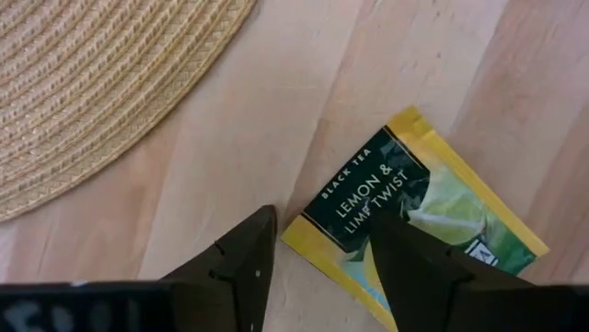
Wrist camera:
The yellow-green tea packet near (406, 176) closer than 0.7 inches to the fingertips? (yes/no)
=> No.
